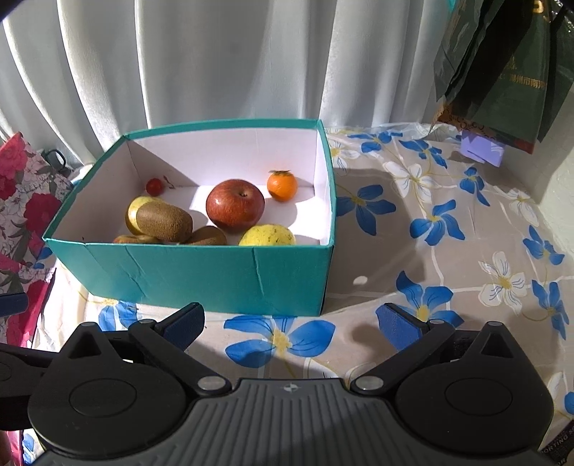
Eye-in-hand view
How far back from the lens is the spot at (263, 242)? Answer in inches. Looks like 9.7in.
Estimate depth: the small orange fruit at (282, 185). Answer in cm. Its depth is about 34.6cm.
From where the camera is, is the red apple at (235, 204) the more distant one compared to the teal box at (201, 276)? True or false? true
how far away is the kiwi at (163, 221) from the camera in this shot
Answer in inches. Approximately 9.8in.
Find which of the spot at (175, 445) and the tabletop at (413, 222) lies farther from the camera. The tabletop at (413, 222) is the more distant one.
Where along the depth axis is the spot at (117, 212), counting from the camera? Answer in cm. Depth: 32.8cm.
